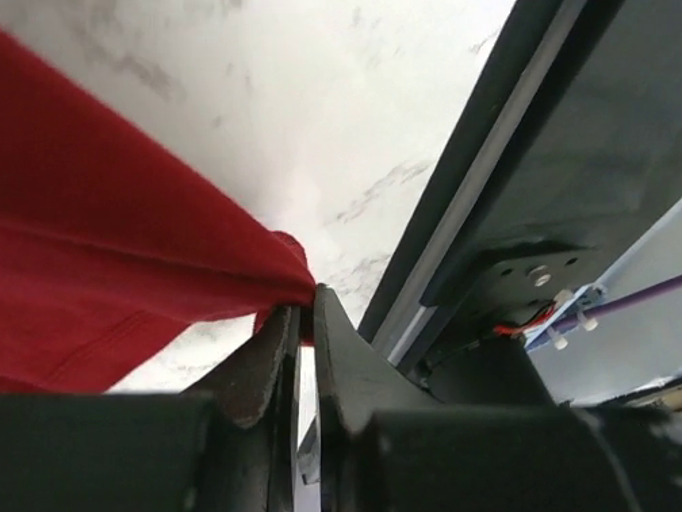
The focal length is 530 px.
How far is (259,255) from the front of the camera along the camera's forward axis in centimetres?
14.6

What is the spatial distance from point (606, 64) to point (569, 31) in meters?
0.021

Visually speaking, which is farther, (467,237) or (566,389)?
(566,389)

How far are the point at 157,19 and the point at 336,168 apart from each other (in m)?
0.079

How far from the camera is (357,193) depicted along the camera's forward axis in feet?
0.644

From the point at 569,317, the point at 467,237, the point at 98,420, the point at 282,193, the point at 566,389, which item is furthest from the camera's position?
the point at 566,389

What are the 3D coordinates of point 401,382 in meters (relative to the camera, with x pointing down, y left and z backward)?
(0.020, -0.009, -0.085)

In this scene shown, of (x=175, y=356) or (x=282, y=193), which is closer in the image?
(x=282, y=193)

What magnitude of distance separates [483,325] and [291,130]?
194mm

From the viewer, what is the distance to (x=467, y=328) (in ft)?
1.003

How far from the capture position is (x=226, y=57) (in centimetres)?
13.2

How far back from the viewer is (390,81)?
0.157 metres

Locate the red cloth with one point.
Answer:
(34, 217)

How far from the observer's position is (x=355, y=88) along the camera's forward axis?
0.154 metres

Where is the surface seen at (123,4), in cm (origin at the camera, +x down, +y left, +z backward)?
(-5.6, 4.8, -11.2)

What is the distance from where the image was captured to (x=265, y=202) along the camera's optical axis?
18.4cm

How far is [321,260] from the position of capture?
0.742ft

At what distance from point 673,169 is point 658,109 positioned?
0.055 metres
